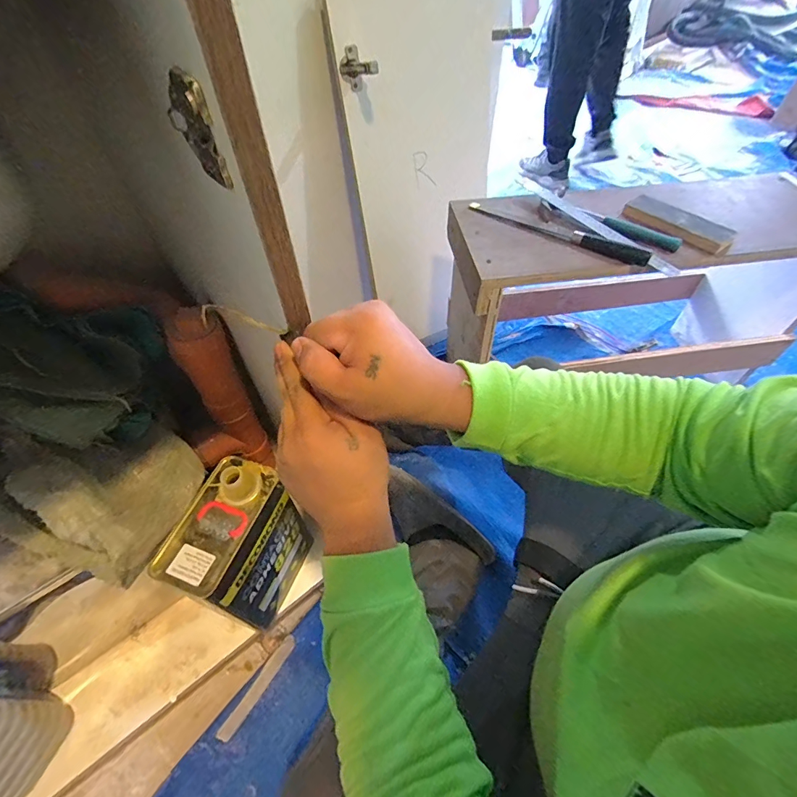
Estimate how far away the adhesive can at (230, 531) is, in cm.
58.1
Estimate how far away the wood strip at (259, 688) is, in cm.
68.1
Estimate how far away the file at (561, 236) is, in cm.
71.8
